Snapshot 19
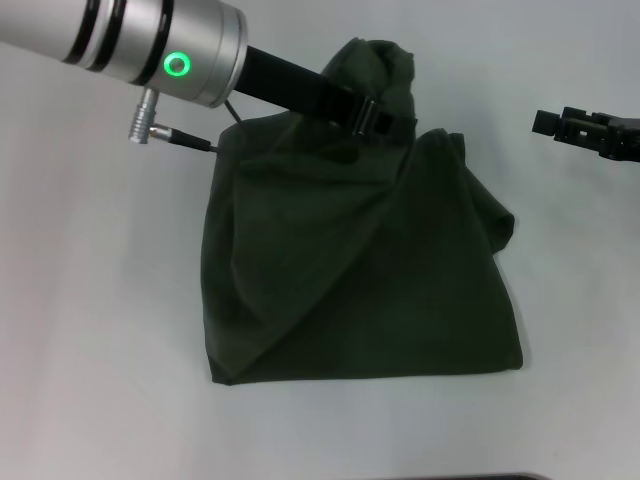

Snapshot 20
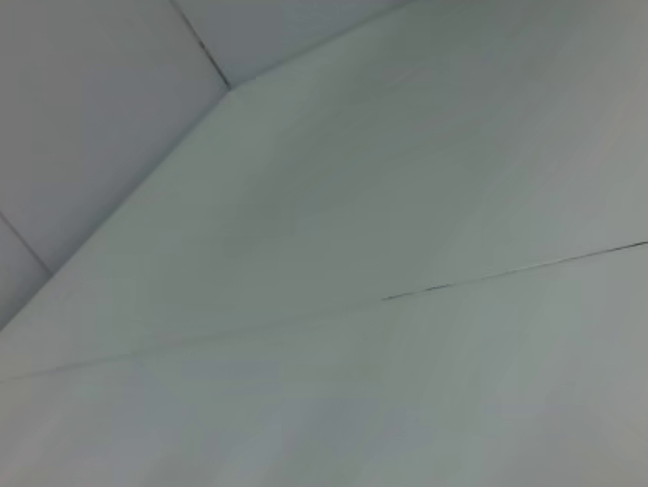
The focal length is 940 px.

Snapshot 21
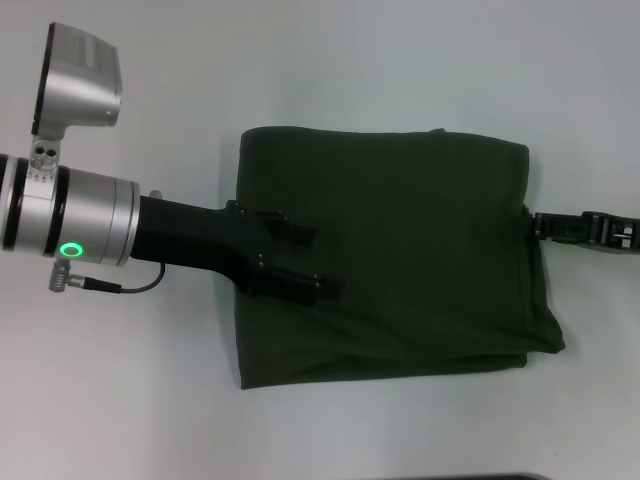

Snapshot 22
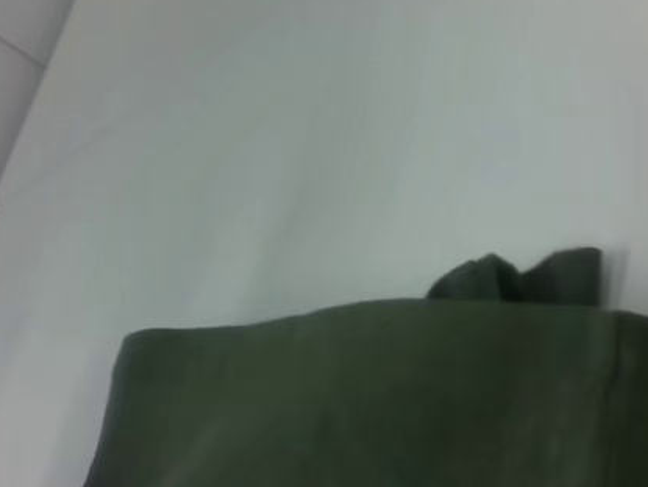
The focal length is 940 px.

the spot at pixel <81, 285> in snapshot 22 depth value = 63.0 cm
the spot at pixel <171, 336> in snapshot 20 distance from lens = 70.8 cm
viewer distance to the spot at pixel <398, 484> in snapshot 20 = 41.1 cm
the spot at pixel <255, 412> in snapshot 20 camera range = 53.8 cm
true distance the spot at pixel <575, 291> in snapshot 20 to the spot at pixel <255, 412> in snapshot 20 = 19.2 cm
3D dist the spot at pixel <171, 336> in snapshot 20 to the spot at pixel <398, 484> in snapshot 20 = 33.4 cm
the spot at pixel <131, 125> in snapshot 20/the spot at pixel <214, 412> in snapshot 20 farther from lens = the spot at pixel <131, 125> in snapshot 20
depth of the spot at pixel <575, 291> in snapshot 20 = 46.4 cm
